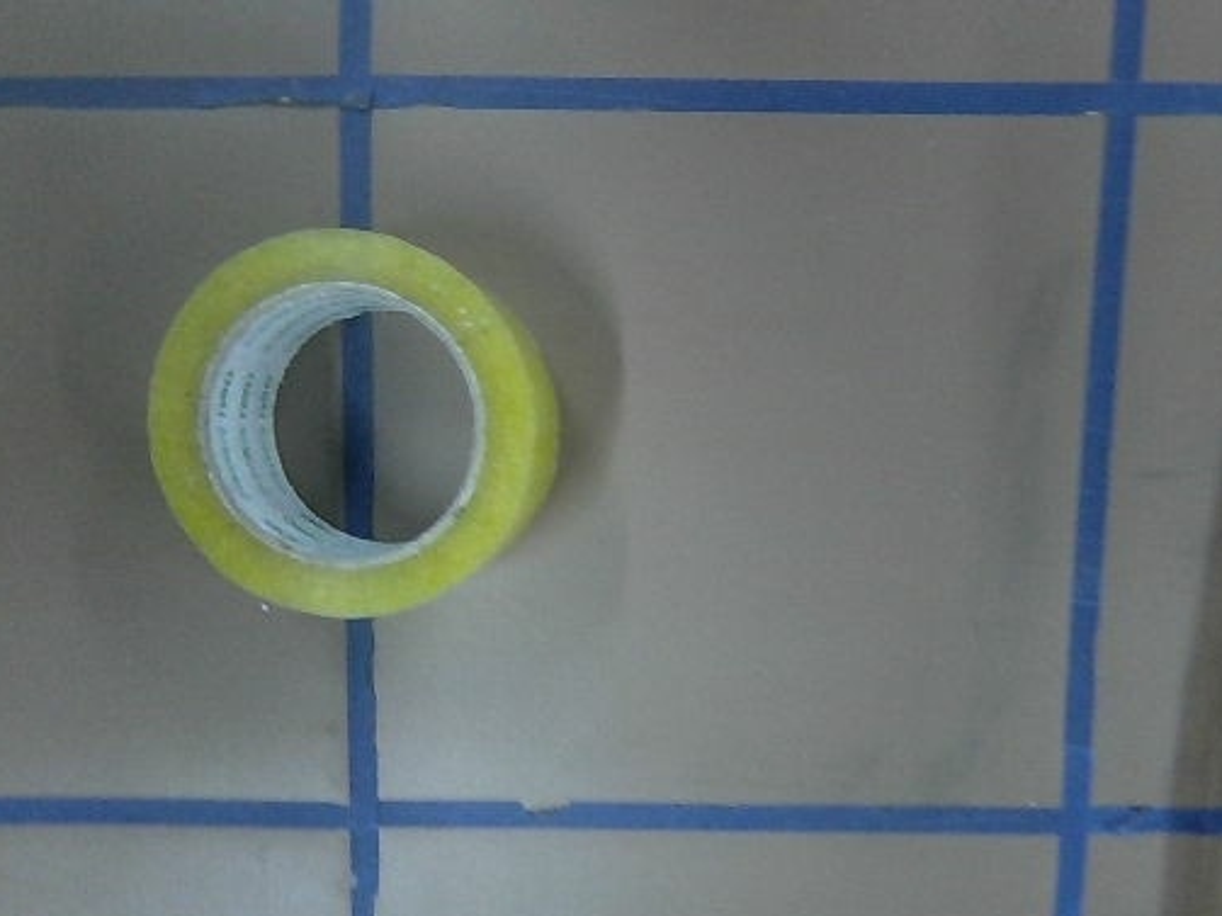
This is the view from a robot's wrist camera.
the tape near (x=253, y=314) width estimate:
11.1 cm
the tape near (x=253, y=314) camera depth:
31.8 cm
